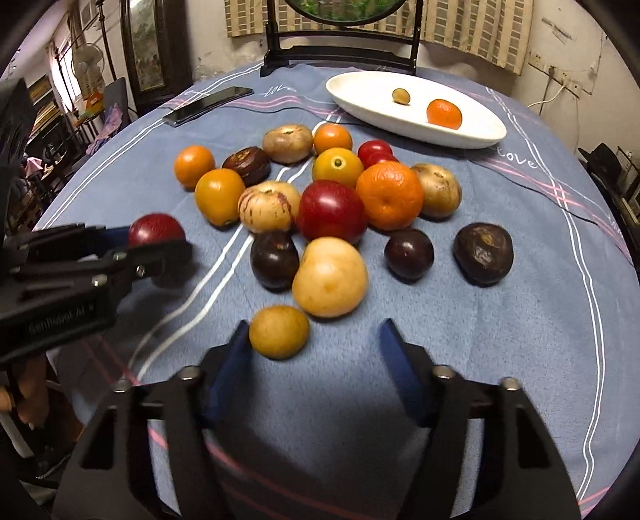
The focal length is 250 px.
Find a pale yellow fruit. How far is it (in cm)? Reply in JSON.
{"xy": [332, 279], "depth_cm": 10.6}
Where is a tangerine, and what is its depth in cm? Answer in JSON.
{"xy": [443, 113], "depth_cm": 21.7}
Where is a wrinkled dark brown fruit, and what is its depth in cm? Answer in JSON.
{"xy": [483, 248], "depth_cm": 12.7}
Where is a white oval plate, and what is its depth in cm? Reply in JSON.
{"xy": [363, 93], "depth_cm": 31.0}
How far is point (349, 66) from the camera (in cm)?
46.1
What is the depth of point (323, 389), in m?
0.103
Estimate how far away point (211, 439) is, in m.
0.085
